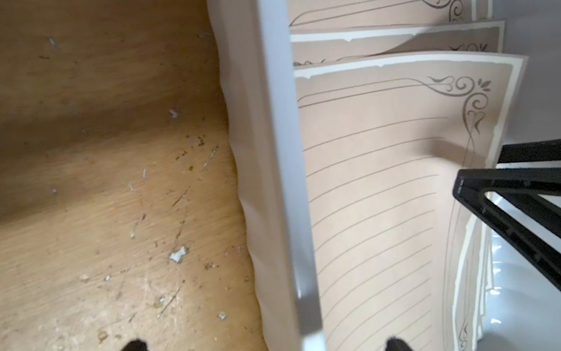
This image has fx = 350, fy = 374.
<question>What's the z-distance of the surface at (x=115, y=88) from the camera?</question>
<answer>Maybe 4.9 inches.</answer>
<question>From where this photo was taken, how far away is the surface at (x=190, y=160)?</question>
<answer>Roughly 5.7 inches from the viewpoint.</answer>
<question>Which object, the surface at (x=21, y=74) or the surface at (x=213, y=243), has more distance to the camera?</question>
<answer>The surface at (x=213, y=243) is more distant.</answer>
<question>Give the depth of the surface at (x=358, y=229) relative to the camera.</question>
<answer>I'd say 7.9 inches.</answer>
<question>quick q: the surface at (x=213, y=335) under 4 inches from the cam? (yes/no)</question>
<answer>no</answer>
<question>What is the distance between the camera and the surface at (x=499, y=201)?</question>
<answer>The depth is 9.2 inches.</answer>
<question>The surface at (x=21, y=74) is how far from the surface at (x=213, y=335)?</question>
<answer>5.1 inches or so.</answer>
